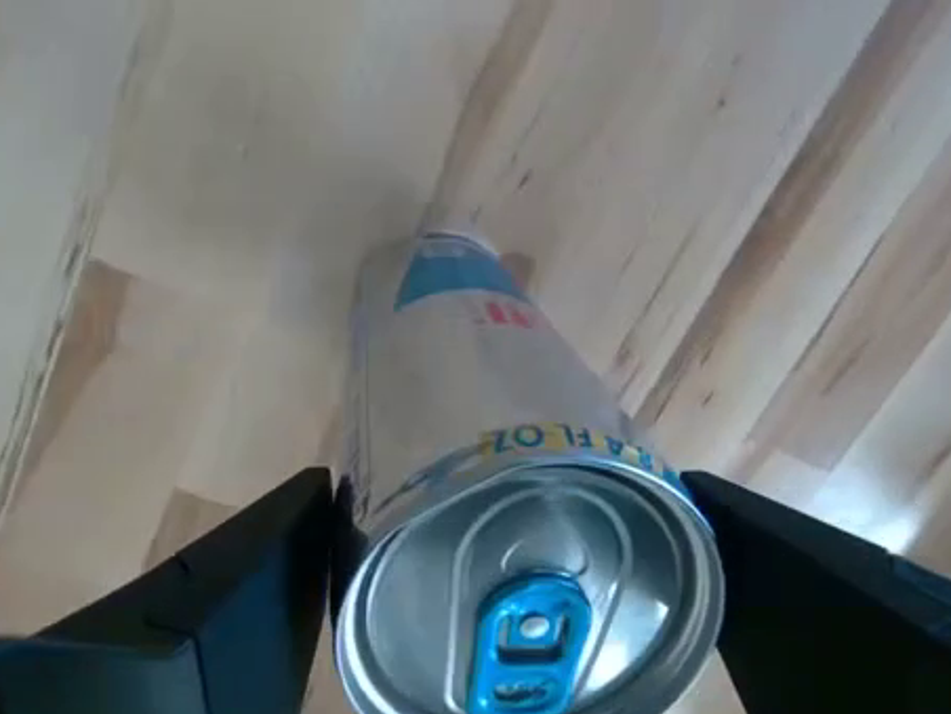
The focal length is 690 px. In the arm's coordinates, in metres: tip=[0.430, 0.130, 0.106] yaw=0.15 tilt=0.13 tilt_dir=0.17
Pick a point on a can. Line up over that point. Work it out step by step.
Can: at (531, 611)
Going straight down, the gripper lands at: (522, 499)
Gap right in the image ~ -0.004 m
Gap up in the image ~ -0.004 m
Image right, in the arm's axes = (cos(yaw), sin(yaw)) = (cos(0.15), sin(0.15)) = (0.989, 0.149)
Image up, in the arm's axes = (-sin(yaw), cos(yaw)) = (-0.149, 0.989)
Move = gap right * image right + gap up * image up = -0.004 * (0.989, 0.149) + (-0.004) * (-0.149, 0.989) = (-0.003, -0.005) m
Goal = tip + move = (0.430, 0.130) + (-0.003, -0.005) = (0.427, 0.125) m
Distance to move = sqrt((-0.003)**2 + (-0.005)**2) = 0.006 m
Lined up already (within 0.02 m)? 0.006 < 0.02, so yes
